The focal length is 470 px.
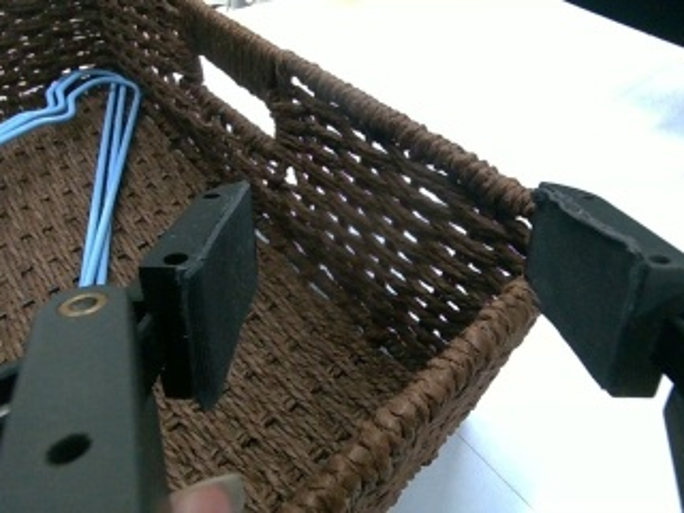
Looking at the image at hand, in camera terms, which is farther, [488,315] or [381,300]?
[381,300]

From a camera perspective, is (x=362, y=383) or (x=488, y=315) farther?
(x=362, y=383)

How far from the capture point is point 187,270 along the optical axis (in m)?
0.08

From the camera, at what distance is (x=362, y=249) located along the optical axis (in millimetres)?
207

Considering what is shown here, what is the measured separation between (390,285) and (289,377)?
2.53 inches

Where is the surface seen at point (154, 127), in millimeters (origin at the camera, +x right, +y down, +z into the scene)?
(-136, -94, 343)

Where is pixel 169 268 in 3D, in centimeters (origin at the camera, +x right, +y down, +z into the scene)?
(-2.7, 0.2, 7.5)

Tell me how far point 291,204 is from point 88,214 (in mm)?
128

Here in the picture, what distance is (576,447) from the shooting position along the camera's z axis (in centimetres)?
20.5

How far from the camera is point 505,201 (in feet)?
0.46

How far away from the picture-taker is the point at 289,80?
203mm

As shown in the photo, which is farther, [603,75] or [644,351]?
[603,75]

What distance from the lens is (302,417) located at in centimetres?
20.5

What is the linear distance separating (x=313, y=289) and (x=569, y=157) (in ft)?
0.80

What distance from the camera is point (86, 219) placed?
0.914 feet

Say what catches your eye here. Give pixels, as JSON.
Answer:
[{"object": "hangers", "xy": [107, 161]}]

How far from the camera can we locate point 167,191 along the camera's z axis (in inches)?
11.73

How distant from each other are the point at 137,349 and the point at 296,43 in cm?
44.8
